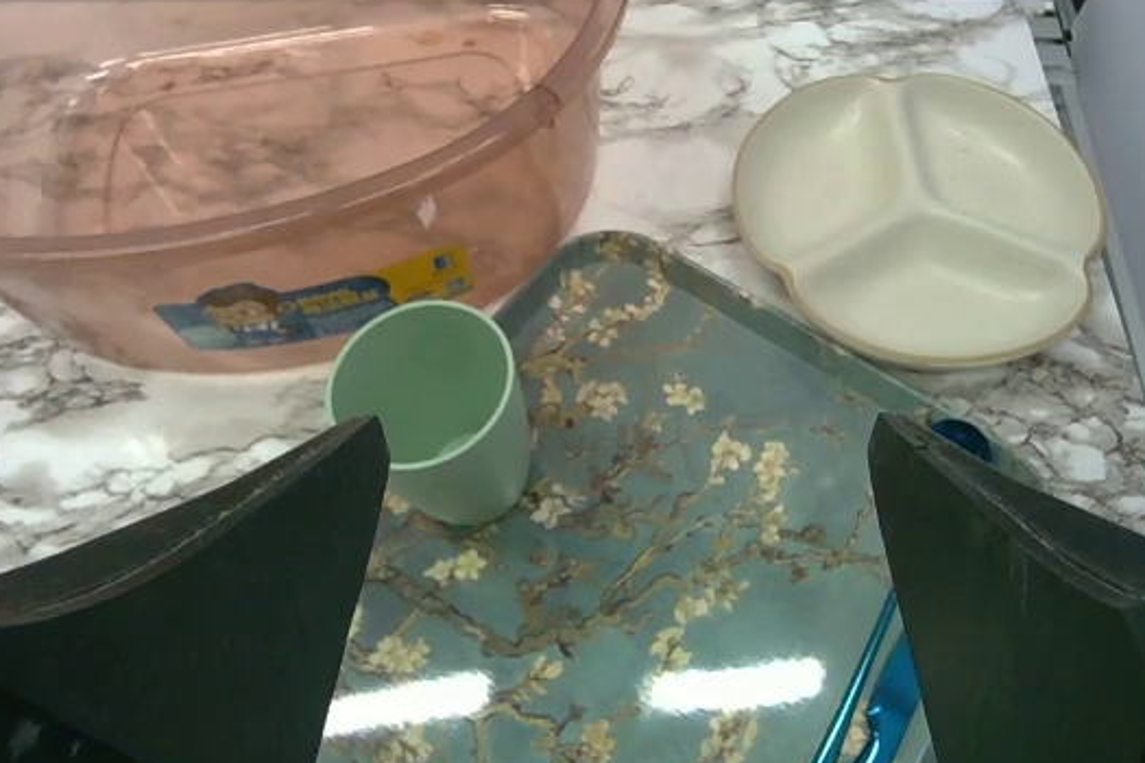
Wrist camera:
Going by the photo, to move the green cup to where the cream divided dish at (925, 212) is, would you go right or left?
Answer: right
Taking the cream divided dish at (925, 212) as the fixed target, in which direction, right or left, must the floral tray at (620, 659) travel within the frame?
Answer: right
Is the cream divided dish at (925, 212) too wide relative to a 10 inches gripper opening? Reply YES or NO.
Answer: NO
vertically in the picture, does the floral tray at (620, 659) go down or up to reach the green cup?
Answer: up
